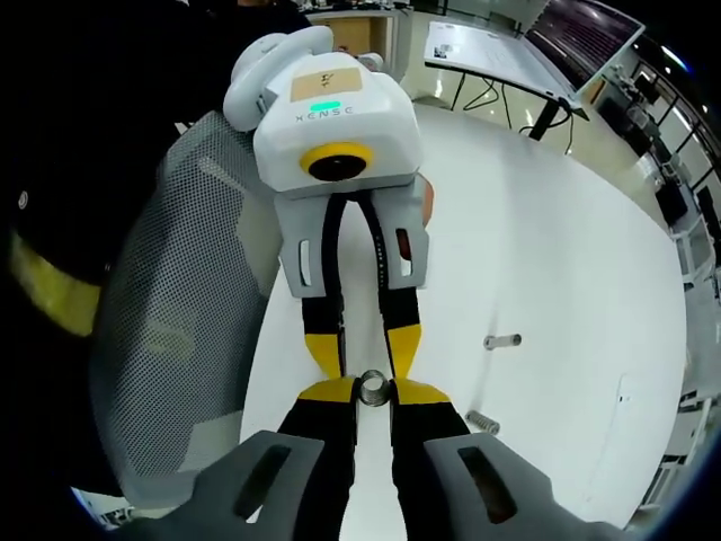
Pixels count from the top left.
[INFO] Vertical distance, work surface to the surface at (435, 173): 0 inches
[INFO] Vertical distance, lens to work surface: 10 inches
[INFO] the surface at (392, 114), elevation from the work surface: 8 inches
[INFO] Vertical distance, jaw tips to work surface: 5 inches
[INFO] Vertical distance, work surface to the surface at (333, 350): 4 inches
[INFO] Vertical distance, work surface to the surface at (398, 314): 5 inches
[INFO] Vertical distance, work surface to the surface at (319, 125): 8 inches
